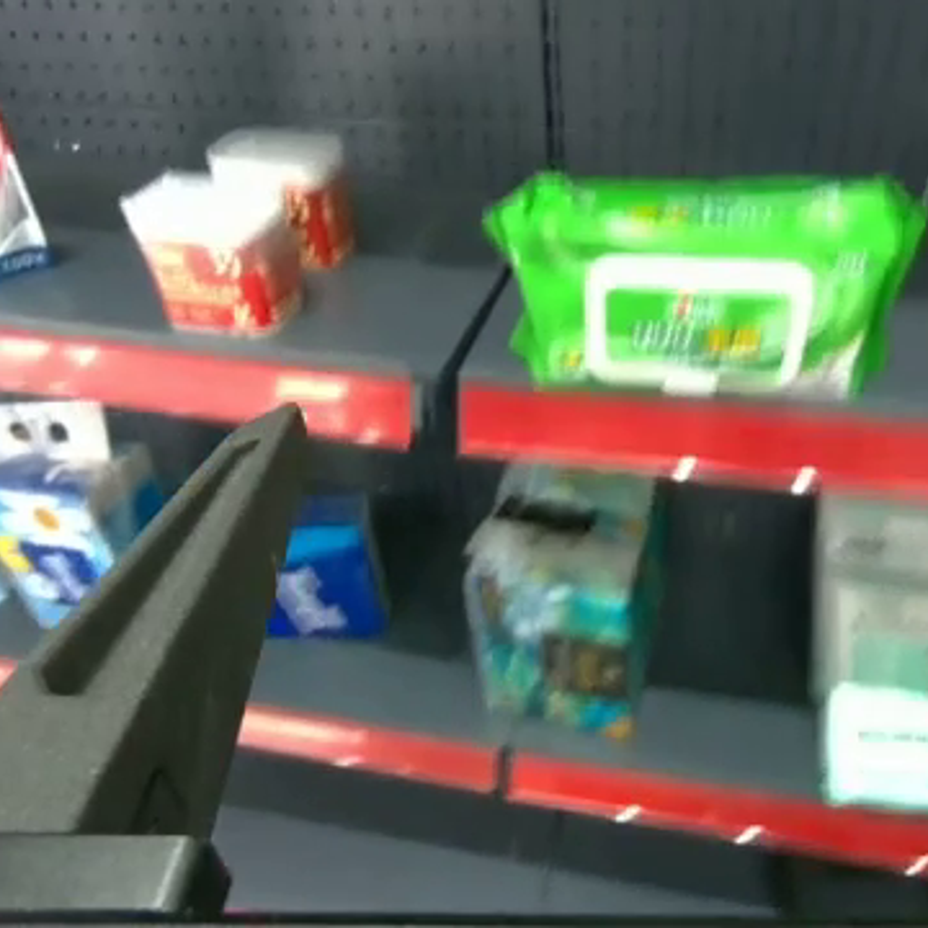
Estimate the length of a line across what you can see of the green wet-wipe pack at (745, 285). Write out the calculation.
Real size ≈ 19.6 cm
Edges: (518, 282), (897, 288)
Size in pixels = √((897 − 518)² + (288 − 282)²) = 379 px
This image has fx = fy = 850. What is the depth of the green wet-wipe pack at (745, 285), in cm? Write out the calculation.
Distance = focal length × real size / size in pixels = 850 × 19.6 / 379 = 44.0 cm
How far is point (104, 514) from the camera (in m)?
0.723
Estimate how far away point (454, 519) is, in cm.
95.9
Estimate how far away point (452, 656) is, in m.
0.818
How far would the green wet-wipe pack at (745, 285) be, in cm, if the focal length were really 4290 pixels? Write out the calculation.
Distance = focal length × real size / size in pixels = 4290 × 19.6 / 379 = 221.9 cm
